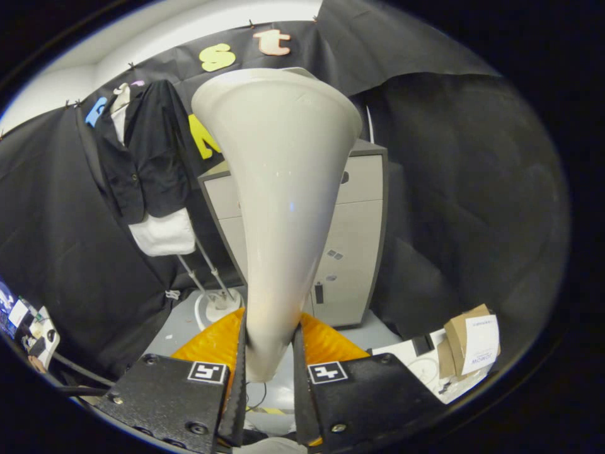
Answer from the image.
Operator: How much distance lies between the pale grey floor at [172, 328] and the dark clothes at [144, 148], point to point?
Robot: A string stretched from the pale grey floor at [172, 328] to the dark clothes at [144, 148] would measure 0.544m.
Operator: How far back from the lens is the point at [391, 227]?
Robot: The distance between the lens and the point at [391, 227] is 0.383m.
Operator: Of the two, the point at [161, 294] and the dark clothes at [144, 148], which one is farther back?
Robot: Depth comparison of the point at [161, 294] and the dark clothes at [144, 148]: the farther is the point at [161, 294].
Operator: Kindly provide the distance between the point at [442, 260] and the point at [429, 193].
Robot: The straight-line distance between the point at [442, 260] and the point at [429, 193] is 0.129m.
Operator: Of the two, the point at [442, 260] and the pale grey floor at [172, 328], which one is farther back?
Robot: For the point at [442, 260] versus the pale grey floor at [172, 328], the deeper object is the pale grey floor at [172, 328].
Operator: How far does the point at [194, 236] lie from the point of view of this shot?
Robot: Measured from the camera, the point at [194, 236] is 0.265m away.
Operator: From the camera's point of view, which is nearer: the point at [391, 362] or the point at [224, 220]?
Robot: Between the point at [391, 362] and the point at [224, 220], the one closer to the camera is the point at [391, 362].
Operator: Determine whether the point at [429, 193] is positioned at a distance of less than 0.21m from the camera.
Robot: Nope.
